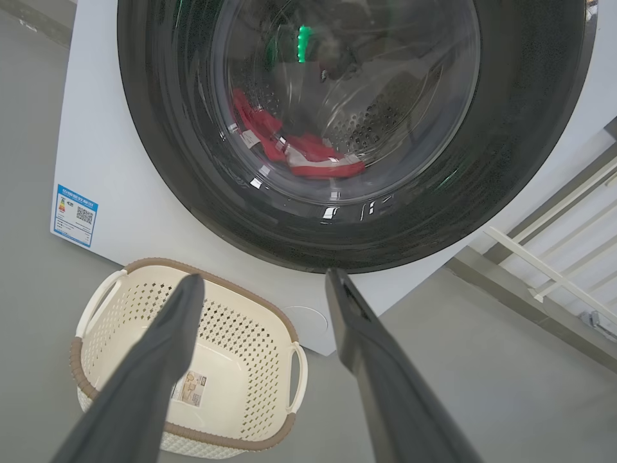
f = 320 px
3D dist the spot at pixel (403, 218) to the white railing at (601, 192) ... 1253 millimetres
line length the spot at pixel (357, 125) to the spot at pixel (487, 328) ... 1073 millimetres
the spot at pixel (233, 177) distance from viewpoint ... 389 millimetres
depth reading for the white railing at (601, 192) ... 1217 millimetres
